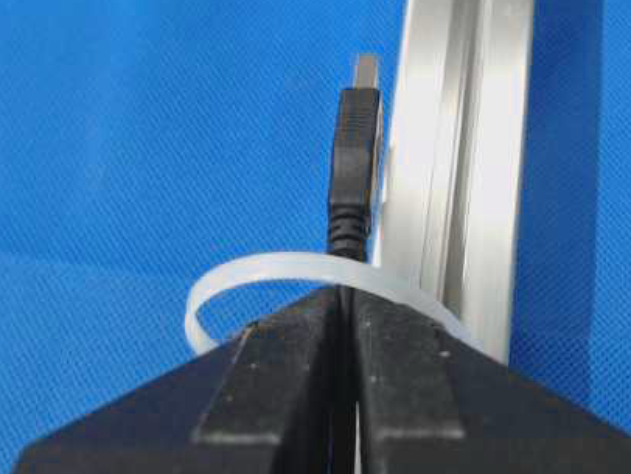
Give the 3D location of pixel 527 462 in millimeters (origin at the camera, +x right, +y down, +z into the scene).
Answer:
(17, 18, 78)

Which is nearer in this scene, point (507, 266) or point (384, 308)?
point (384, 308)

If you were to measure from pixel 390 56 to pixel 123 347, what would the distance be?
103mm

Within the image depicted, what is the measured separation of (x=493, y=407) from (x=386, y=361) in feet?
0.061

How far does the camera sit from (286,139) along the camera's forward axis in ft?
0.840

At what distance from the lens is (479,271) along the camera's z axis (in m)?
0.209

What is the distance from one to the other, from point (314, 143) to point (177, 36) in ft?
0.161

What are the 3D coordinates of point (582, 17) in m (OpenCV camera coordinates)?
(0.072, -0.059, 0.274)

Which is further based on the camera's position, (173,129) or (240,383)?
(173,129)

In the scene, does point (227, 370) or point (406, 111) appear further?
point (406, 111)

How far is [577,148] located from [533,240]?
3.0 centimetres

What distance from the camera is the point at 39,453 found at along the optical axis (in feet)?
0.261

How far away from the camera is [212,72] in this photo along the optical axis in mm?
265

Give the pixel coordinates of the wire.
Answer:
(356,163)

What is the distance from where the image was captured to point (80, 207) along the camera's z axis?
24.7cm

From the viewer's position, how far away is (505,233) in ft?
0.691

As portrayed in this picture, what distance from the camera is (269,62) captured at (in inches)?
10.51

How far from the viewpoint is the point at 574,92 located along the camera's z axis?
10.35 inches
